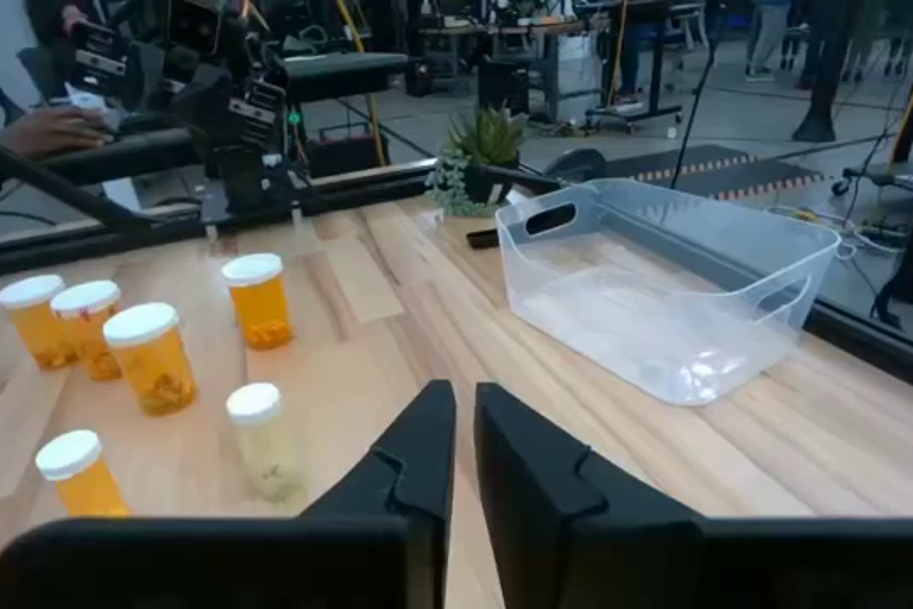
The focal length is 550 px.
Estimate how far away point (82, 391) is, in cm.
41.7
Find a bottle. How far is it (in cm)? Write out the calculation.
Location: (254, 405)
Endpoints: (241, 450), (292, 435)
Apparent size = √((292 − 241)² + (450 − 435)²) = 53 px
Actual size ≈ 2.8 cm
Distance = focal length × actual size ÷ apparent size = 550 × 2.8 ÷ 53 = 29.1 cm
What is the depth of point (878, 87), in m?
4.33
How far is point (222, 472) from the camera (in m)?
0.33
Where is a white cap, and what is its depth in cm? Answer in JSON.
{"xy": [70, 454], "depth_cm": 25.8}
